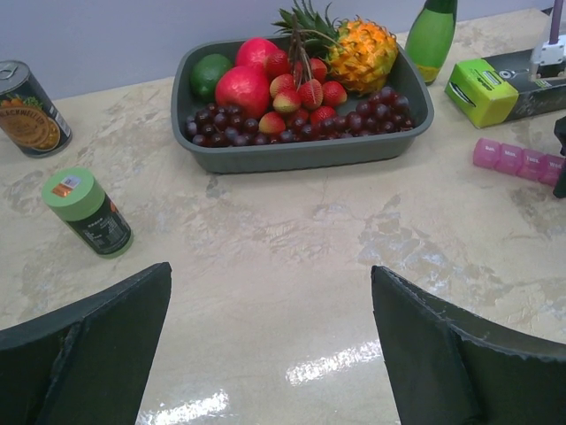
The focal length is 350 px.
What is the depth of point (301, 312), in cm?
36.9
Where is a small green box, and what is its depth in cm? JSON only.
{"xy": [492, 88], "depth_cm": 49.7}
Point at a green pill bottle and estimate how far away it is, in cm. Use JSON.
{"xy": [73, 194], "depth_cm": 32.9}
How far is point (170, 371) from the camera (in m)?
0.337
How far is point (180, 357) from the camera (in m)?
0.344
